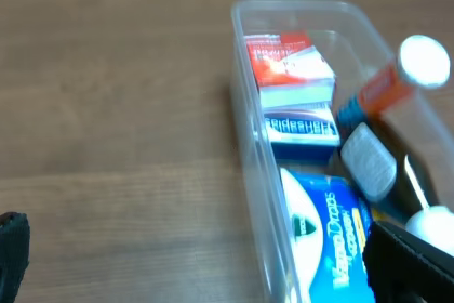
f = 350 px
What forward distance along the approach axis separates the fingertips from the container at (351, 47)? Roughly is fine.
about 28 centimeters
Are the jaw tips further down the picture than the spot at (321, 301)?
no
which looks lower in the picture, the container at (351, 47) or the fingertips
the fingertips
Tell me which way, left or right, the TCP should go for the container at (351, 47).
right
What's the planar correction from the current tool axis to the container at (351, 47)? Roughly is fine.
right: 16 centimeters / down: 3 centimeters
